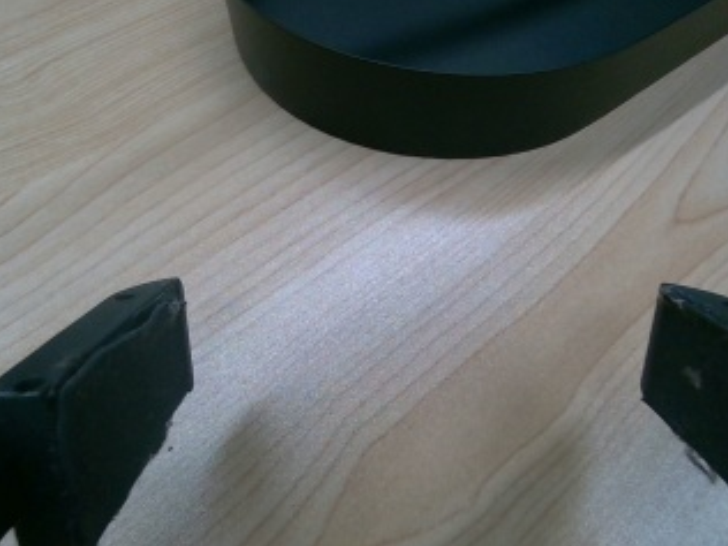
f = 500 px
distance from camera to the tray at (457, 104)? About 13.7 centimeters
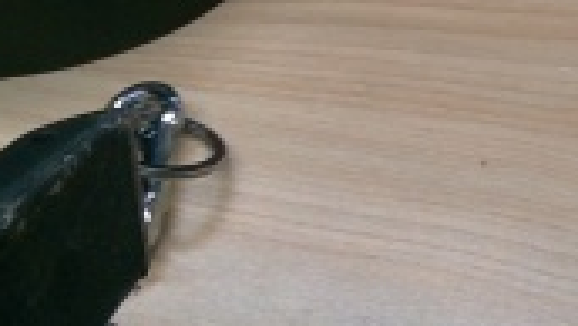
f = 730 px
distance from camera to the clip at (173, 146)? About 17.2 centimeters
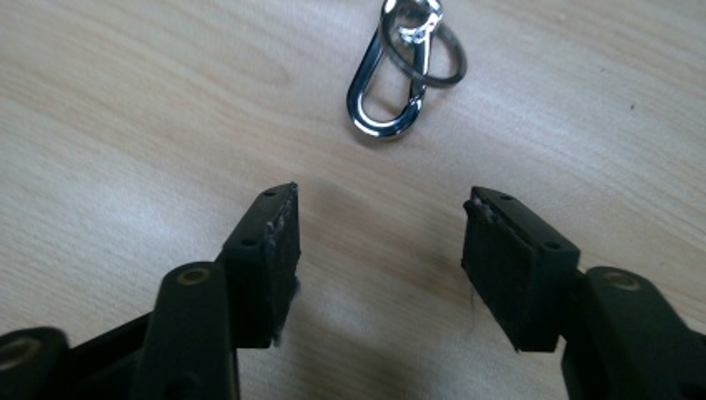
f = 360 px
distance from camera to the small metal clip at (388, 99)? About 11.8 centimeters
